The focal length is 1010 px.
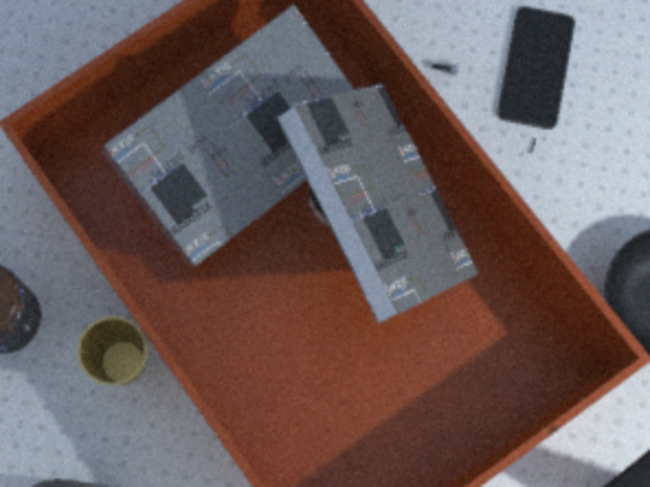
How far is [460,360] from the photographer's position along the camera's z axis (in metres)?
1.145

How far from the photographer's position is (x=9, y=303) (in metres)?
1.018

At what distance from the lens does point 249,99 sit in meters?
1.082

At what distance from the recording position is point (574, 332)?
1.147 meters

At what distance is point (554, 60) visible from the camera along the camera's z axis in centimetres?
124.0

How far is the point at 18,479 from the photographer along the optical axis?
3.543ft

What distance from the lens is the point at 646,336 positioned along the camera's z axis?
1.163 meters

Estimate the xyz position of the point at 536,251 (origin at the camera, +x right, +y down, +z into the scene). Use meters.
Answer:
(0.224, 0.009, 1.100)

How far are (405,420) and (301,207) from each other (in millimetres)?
271

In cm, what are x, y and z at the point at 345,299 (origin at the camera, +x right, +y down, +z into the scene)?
(2.3, 6.4, 115.4)

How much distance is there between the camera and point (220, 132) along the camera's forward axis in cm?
107.3

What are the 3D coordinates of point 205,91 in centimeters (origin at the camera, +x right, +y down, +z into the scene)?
(-12.7, -16.1, 107.0)

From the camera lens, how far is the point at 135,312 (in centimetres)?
101.6
